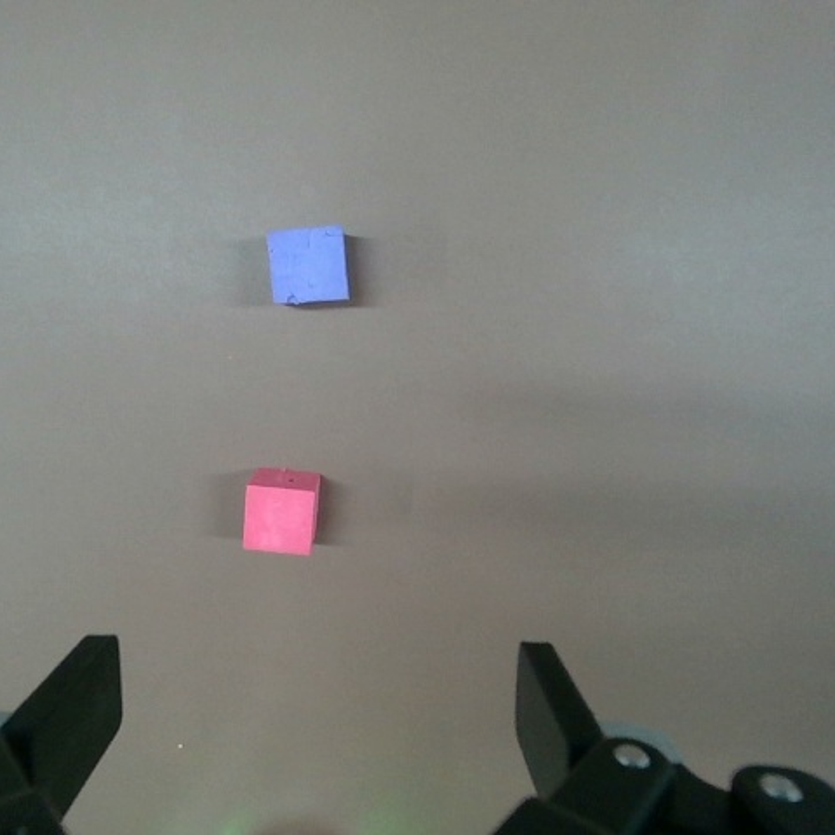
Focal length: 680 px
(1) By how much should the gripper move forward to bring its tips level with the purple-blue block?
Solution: roughly 0.399 meters
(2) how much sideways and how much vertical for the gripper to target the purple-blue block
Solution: 0.034 meters to the left, 0.165 meters up
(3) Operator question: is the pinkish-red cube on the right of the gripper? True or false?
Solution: false
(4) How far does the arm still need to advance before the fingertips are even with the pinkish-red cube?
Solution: roughly 0.418 meters
